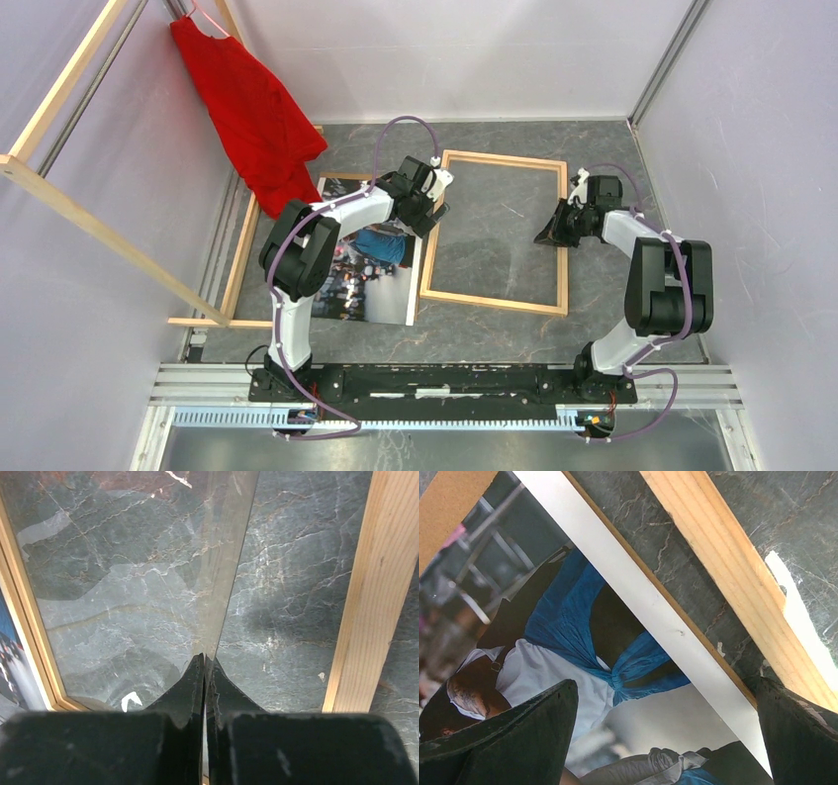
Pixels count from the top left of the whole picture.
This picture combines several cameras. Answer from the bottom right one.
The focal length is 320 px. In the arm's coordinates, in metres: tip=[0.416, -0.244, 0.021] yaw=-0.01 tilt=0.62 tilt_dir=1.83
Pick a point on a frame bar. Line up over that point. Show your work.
Frame bar: pixel (720, 566)
Where the gripper would land: (667, 681)
Gap right in the image: about 0.023 m
Gap up in the image: about 0.055 m
Image right, in the arm's axes = (cos(yaw), sin(yaw)) = (cos(-0.01), sin(-0.01)) = (1.000, -0.010)
Image up, in the arm's axes = (-sin(yaw), cos(yaw)) = (0.010, 1.000)
Move = gap right * image right + gap up * image up = 0.023 * (1.000, -0.010) + 0.055 * (0.010, 1.000) = (0.024, 0.055) m
New position = tip + move = (0.416, -0.244) + (0.024, 0.055) = (0.440, -0.189) m
Length of the move = sqrt(0.024^2 + 0.055^2) = 0.060 m
Already lined up (within 0.02 m)? 0.060 >= 0.02, so no
